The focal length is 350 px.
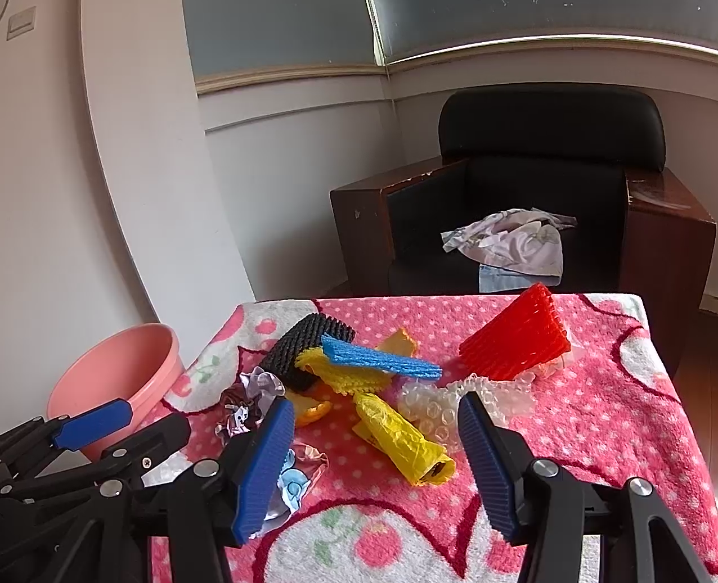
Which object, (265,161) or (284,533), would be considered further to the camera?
(265,161)

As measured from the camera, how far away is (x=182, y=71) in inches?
25.66

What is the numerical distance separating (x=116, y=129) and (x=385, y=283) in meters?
0.807

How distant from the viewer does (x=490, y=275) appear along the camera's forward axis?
0.726m

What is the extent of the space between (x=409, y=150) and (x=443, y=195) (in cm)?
71.1

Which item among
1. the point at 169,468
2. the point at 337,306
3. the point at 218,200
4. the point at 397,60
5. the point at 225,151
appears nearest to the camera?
the point at 169,468

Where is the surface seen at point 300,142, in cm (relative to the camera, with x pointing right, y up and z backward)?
(-22.5, 56.5, -121.6)

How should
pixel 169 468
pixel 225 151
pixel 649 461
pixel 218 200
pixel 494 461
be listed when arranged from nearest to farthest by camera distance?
pixel 494 461, pixel 649 461, pixel 169 468, pixel 218 200, pixel 225 151

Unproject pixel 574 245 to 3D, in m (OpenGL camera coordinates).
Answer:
(0.538, 0.124, -0.747)

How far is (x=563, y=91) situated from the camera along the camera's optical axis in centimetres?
85.5

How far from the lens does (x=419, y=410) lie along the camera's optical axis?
0.232 metres

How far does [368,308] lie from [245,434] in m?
0.321

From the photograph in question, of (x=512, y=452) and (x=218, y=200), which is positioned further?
(x=218, y=200)

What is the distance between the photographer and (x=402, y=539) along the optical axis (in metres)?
0.173

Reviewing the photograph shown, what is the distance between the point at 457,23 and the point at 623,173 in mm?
909

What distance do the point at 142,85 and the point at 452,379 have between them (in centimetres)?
88.2

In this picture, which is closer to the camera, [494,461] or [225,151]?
[494,461]

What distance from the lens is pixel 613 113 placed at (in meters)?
0.745

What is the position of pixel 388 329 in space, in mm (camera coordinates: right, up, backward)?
(32, -41, -378)

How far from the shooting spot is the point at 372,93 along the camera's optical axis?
1.362 metres

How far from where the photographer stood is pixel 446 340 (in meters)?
0.342

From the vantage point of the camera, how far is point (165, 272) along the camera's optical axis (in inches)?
29.91

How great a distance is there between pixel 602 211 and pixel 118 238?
1.354 metres
